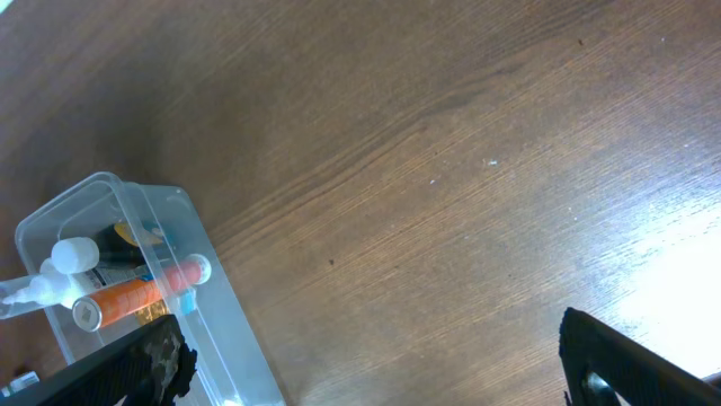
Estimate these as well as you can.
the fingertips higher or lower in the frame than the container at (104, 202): Lower.
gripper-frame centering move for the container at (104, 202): Left 0.244 m and down 0.074 m.
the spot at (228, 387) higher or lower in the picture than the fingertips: Lower.
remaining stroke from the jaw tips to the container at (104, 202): 0.242 m.
